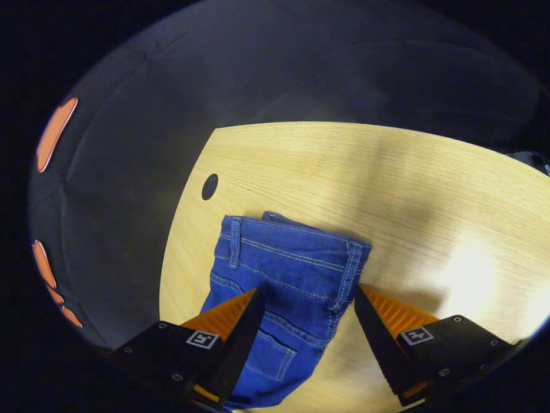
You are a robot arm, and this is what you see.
Camera-to-point at (199, 193) range?
A) 0.766 m B) 1.619 m C) 0.363 m
C) 0.363 m

Camera-to-point at (156, 150) range?
A) 1.754 m B) 0.580 m C) 0.334 m D) 1.009 m
C) 0.334 m

Camera-to-point at (299, 136) range?
A) 0.226 m B) 0.116 m
A) 0.226 m

Camera-to-point at (319, 310) range?
A) 0.363 m B) 0.214 m C) 0.126 m
C) 0.126 m

Camera-to-point at (247, 219) range?
A) 0.090 m B) 0.392 m C) 0.043 m D) 0.188 m
D) 0.188 m

Camera-to-point at (370, 240) range?
A) 0.132 m B) 0.196 m C) 0.291 m
A) 0.132 m

From the camera, how far is the point at (315, 316)?
A) 0.126 m B) 0.041 m C) 0.072 m
A) 0.126 m

how far between the point at (247, 219) and the point at (370, 240)
A) 0.119 m B) 0.067 m
A) 0.119 m

